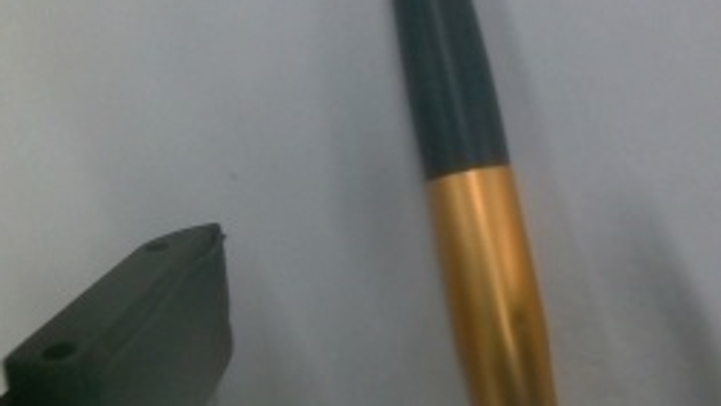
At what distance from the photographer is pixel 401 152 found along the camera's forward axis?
129 mm

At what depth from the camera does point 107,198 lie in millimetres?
141

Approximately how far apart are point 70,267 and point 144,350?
82 millimetres

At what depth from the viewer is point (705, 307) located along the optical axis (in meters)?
0.119

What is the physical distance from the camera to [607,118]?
0.122m

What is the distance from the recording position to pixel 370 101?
0.428ft

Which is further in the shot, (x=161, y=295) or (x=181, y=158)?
(x=181, y=158)

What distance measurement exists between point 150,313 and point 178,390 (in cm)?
1.3

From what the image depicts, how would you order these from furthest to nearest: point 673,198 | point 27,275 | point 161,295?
point 27,275 → point 673,198 → point 161,295

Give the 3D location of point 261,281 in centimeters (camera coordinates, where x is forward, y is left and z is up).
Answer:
(13.5, 2.0, -1.7)

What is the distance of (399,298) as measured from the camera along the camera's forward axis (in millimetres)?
130

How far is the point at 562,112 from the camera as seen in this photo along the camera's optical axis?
4.87 inches

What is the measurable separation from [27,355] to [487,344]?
7.2 cm

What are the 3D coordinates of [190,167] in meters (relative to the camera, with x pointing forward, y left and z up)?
(0.137, 0.036, 0.008)

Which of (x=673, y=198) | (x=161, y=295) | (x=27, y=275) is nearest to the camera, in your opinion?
(x=161, y=295)

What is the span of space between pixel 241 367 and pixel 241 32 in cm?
7.1

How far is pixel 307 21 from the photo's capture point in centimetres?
13.2

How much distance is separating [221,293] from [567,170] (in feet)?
0.236

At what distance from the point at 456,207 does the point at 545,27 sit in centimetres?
4.4

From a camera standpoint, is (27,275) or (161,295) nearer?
(161,295)

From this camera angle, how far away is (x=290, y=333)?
0.134 meters

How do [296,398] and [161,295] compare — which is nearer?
[161,295]

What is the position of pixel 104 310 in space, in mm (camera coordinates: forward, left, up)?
(71, 28, -12)
